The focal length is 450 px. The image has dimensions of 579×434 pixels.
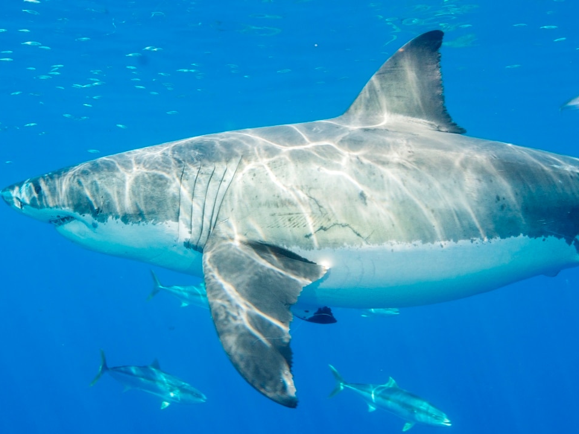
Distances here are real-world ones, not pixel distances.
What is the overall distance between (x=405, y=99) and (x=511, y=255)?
2087mm

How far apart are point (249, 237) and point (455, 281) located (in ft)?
6.31

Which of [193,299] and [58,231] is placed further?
[193,299]

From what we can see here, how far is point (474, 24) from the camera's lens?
60.5ft

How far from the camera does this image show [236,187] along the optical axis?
4.12 meters

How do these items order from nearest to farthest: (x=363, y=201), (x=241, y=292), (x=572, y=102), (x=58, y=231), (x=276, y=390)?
(x=276, y=390) → (x=241, y=292) → (x=363, y=201) → (x=58, y=231) → (x=572, y=102)

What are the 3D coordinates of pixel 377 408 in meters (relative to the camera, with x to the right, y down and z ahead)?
(2.07, 4.49, 10.52)

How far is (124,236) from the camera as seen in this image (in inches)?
170

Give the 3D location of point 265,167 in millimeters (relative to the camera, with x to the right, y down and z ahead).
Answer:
(-217, -459, 4203)

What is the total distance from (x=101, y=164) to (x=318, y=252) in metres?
2.44

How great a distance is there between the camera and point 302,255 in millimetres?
3814

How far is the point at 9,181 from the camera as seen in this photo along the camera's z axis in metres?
61.4

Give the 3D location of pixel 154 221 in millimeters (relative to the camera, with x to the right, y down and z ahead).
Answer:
(-1226, 41, 4195)

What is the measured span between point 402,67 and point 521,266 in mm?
2538

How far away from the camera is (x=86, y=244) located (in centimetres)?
461

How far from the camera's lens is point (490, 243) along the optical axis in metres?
4.02

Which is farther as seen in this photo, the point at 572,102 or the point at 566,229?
the point at 572,102

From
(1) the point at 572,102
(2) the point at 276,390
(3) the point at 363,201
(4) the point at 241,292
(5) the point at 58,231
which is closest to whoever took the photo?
(2) the point at 276,390

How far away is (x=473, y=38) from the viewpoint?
65.7 ft

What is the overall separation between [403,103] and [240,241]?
2589 mm

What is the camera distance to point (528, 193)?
4.18 m

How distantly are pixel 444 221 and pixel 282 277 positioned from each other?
1.54 meters

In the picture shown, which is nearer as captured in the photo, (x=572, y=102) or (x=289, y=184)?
(x=289, y=184)
